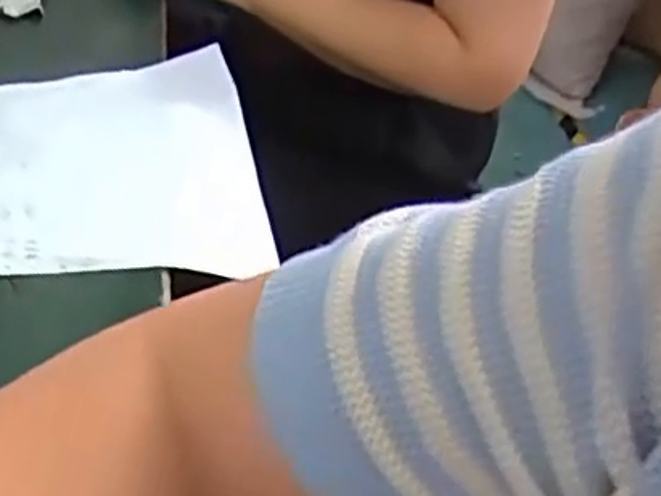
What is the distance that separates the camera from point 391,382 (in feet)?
0.794

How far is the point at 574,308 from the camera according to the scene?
0.735ft

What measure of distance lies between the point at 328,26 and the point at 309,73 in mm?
50

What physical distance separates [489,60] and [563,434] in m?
0.681

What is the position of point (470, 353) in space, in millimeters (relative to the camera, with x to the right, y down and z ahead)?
(32, 24, 232)

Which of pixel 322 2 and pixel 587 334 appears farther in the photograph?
pixel 322 2

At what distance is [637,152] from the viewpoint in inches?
9.12

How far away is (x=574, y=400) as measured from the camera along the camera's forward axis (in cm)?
21.9

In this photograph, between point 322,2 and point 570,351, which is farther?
point 322,2

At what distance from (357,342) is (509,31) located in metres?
0.648

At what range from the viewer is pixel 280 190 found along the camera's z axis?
103.7 cm

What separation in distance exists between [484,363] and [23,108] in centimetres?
48.7

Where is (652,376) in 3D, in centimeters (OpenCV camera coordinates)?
(6.5, 2.6, 21.0)

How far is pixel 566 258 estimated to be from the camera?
22.9 cm

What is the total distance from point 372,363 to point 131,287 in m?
0.295

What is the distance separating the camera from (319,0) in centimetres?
82.7

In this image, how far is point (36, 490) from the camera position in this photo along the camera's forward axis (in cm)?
27.6

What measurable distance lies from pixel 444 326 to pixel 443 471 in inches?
1.42

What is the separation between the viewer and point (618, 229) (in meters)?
0.223

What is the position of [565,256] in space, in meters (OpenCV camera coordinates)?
(0.053, 0.002, 0.229)
